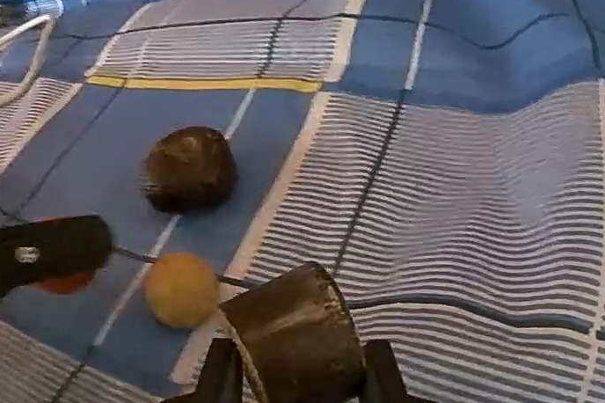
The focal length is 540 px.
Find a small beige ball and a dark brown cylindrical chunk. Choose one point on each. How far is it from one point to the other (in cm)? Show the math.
Small beige ball: pixel (180, 285), depth ≈ 18.1 cm
Dark brown cylindrical chunk: pixel (293, 328), depth ≈ 11.1 cm
Offset in the image plane ≈ 3.9 cm
Depth offset = 18.1 − 11.1 = 7.0 cm
Distance = √(offset in the image plane² + depth offset²) = √(3.9² + 7.0²) = 8.0 cm
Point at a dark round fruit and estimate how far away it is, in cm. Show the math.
Position in the image: (190, 170)
Opposite edges: (143, 176), (235, 162)
Apparent span = √((235 − 143)² + (176 − 162)²) = 93 px
Actual span ≈ 4.0 cm
Depth = focal length × actual span ÷ apparent span = 540 × 4.0 ÷ 93 = 23.2 cm
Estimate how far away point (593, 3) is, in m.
0.238
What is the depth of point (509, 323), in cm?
15.8
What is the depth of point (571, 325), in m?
0.151
